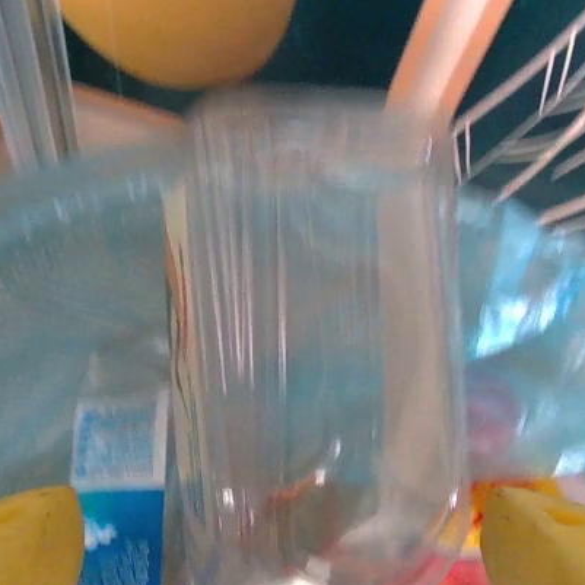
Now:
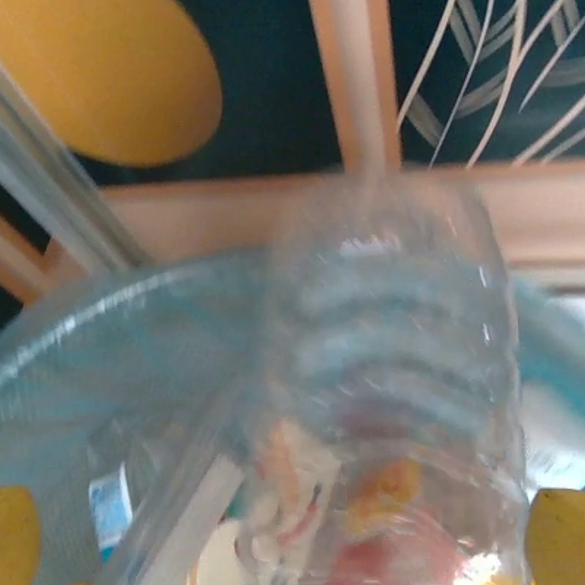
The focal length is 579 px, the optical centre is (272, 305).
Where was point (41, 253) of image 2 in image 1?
out of view
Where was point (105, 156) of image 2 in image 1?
[104, 50]
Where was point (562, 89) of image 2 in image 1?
out of view
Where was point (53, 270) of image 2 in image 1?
out of view
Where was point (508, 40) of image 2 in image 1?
[581, 108]
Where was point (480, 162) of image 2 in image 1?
hidden
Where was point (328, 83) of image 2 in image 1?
[396, 77]
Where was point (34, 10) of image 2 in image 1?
out of view
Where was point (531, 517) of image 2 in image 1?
on the gripper
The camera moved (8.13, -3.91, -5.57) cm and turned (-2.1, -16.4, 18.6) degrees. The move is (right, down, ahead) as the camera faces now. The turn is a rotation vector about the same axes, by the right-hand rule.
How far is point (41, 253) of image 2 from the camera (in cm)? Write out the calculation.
Match in image 1: out of view, so can't triangulate
Depth ~ 48.3 cm
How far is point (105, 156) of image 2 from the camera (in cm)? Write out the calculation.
Match in image 1: (104, 50)
Lens distortion: small
Corrected for the turn = (104, 50) rotated by (2.1, 16.4, -18.6) degrees = (199, 79)
Shift in x = 199 - 105 = 94 px
Pixels from centre = 199 - 272 = -73 px
Depth = (focal length * move right - pixels from centre * move ahead) / shift = (579 * 8.13 - (-73) * (-5.57)) / 94 = (4707.27 - 406.61) / 94 = 4300.66 / 94 = 45.8 cm
